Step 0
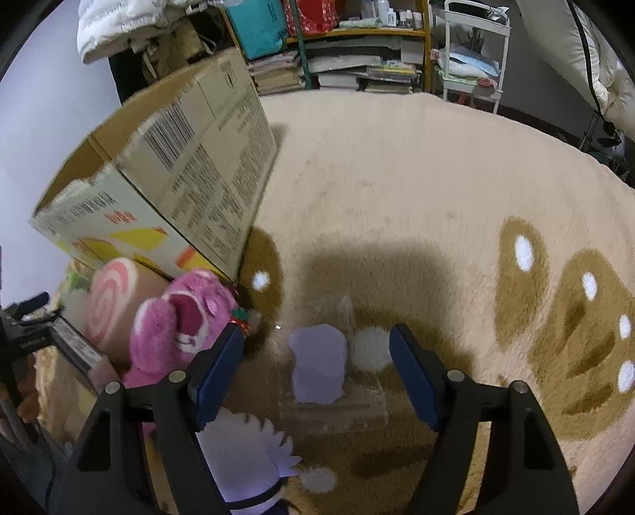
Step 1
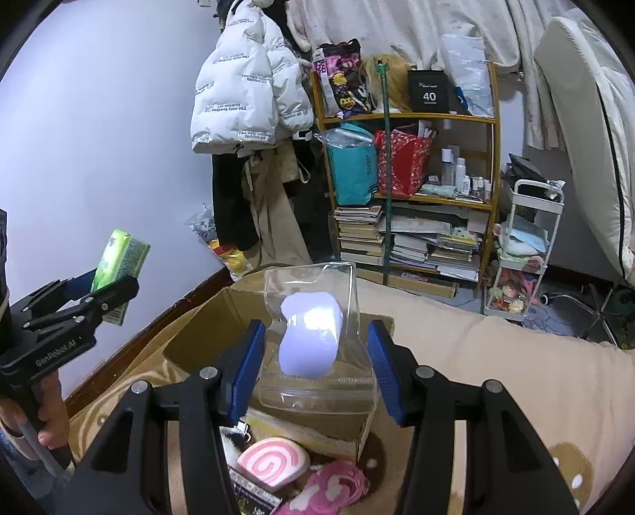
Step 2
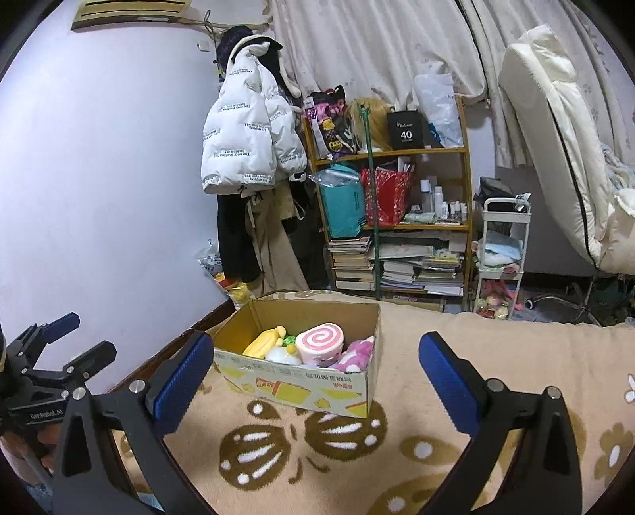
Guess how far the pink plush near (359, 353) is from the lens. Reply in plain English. In camera coordinates, the pink plush near (359, 353) has a depth of 13.3 in.
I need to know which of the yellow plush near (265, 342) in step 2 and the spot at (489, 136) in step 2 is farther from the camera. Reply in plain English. Of the yellow plush near (265, 342) in step 2 and the spot at (489, 136) in step 2, the one sitting further away is the spot at (489, 136) in step 2.
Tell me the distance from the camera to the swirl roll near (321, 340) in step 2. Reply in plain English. The estimated depth of the swirl roll near (321, 340) in step 2 from the camera is 14.5 in.
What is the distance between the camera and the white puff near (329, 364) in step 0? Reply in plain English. The distance between the lens and the white puff near (329, 364) in step 0 is 4.7 in.
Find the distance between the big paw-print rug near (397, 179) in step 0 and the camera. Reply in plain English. The distance from the camera to the big paw-print rug near (397, 179) in step 0 comes out to 7.0 in.
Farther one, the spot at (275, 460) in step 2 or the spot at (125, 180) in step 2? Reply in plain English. Checking the spot at (275, 460) in step 2 against the spot at (125, 180) in step 2, the farther from the camera turns out to be the spot at (125, 180) in step 2.
